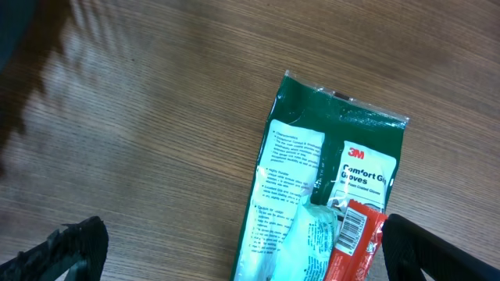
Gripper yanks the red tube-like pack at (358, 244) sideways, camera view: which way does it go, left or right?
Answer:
Left
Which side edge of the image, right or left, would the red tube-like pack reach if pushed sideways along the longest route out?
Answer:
Left
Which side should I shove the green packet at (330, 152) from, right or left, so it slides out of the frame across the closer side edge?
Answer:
Left
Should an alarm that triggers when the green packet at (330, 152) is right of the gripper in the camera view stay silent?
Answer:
No
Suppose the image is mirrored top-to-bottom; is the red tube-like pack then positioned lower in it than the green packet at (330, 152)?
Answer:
No
